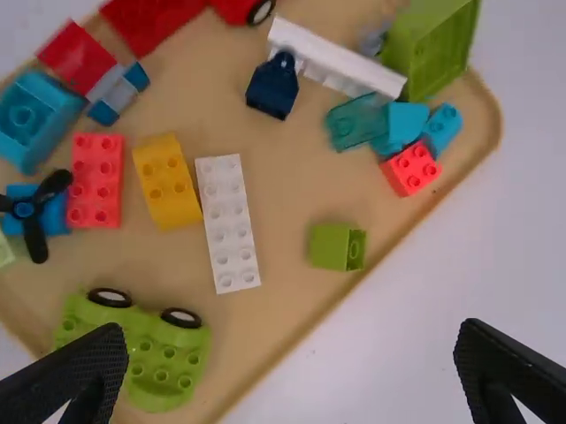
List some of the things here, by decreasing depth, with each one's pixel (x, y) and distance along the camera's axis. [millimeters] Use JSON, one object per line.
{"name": "wooden tray", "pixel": [294, 179], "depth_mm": 275}
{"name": "red lego brick", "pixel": [414, 168], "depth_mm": 264}
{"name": "blue lego brick", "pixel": [447, 122], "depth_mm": 262}
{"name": "white lego brick", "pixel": [221, 185], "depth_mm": 255}
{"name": "blue lego brick", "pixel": [407, 121], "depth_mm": 255}
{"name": "blue lego brick", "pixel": [358, 121], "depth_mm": 254}
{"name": "small green lego brick", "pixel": [332, 246], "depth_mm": 247}
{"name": "blue lego brick", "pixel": [135, 75], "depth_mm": 244}
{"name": "blue lego brick", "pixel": [272, 89], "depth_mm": 241}
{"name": "red lego brick", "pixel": [95, 193], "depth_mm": 240}
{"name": "blue lego brick", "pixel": [100, 111], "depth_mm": 239}
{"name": "white lego brick", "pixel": [318, 53], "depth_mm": 239}
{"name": "green toy car base", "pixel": [430, 42], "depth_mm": 239}
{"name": "white lego brick", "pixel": [116, 72], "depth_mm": 237}
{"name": "yellow lego brick", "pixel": [171, 197], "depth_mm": 237}
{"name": "green toy car base", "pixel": [168, 352], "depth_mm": 228}
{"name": "blue lego brick", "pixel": [52, 220], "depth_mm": 226}
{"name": "blue lego brick", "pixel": [36, 111], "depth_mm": 225}
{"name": "red lego brick", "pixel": [72, 54], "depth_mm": 220}

